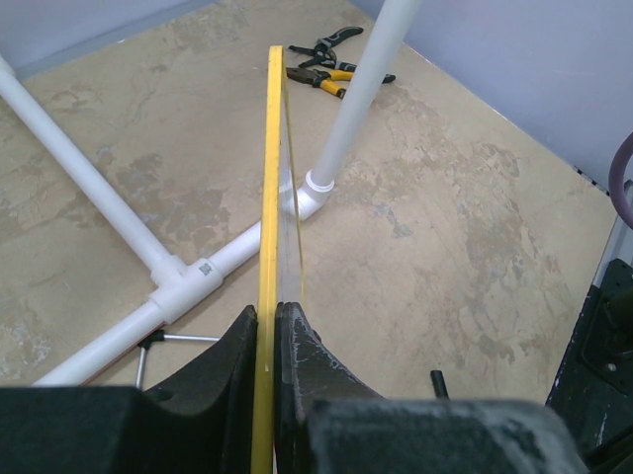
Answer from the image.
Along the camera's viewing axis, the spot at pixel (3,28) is 472 millimeters out.
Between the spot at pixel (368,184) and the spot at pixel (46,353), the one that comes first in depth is the spot at pixel (46,353).
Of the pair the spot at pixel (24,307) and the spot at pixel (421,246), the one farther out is the spot at pixel (421,246).
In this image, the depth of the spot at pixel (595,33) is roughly 645 millimeters.
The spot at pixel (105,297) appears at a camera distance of 394 millimeters.
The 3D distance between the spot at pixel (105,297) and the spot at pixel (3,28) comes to 349 millimeters.
